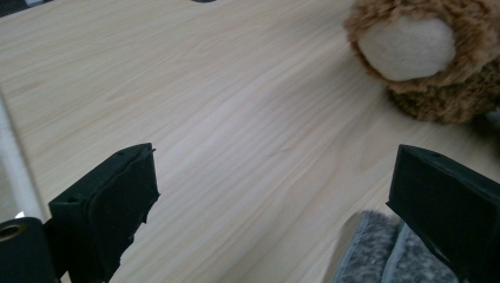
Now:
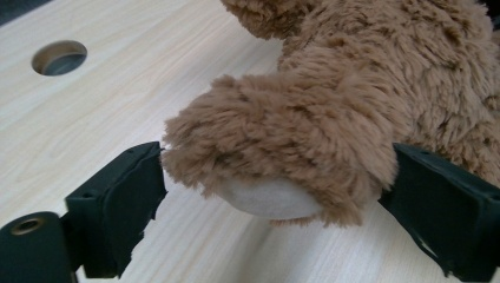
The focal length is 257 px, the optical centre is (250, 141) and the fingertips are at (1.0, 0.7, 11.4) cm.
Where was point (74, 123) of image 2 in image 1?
[216, 35]
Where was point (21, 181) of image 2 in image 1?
[180, 62]
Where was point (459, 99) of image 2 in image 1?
out of view
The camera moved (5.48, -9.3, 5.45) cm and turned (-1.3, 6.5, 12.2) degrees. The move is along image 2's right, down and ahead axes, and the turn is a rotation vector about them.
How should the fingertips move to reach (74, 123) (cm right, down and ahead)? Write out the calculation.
Same point in image 1: (216, 35)
Lens distortion: small
Corrected for the turn = (216, 35) rotated by (1.3, -6.5, -12.2) degrees = (162, 38)
Disparity in x = 162 - 74 = 88 px
Pixels from centre = 162 - 250 = -88 px
Depth = (focal length × move right - pixels from centre × move ahead) / disparity = (257 × 5.48 - (-88) × 5.45) / 88 = (1408.36 - (-479.6)) / 88 = 1887.96 / 88 = 21.5 cm
Right of the camera = (x - centre x) × depth / focal length = (74 - 250) × 21.5 / 257 = -14.7 cm
Down from the camera = (y - centre y) × depth / focal length = (123 - 141) × 21.5 / 257 = -1.5 cm
From the fingertips = (right, down, depth) - fingertips = (-14.7, -1.5, 21.5) - (1.0, 0.7, 11.4) = (-15.7, -2.2, 10.1) cm
Between the fingers? no
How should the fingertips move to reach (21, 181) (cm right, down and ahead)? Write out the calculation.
Same point in image 1: (180, 62)
Lens distortion: small
Corrected for the turn = (180, 62) rotated by (1.3, -6.5, -12.2) degrees = (130, 73)
Disparity in x = 130 - 21 = 109 px
Pixels from centre = 130 - 250 = -120 px
Depth = (focal length × move right - pixels from centre × move ahead) / disparity = (257 × 5.48 - (-120) × 5.45) / 109 = (1408.36 - (-654)) / 109 = 2062.36 / 109 = 18.9 cm
Right of the camera ≈ -17.0 cm
Down from the camera ≈ 2.9 cm
From the fingertips = (right, down, depth) - fingertips = (-17.0, 2.9, 18.9) - (1.0, 0.7, 11.4) = (-18.0, 2.2, 7.5) cm
Between the fingers? no
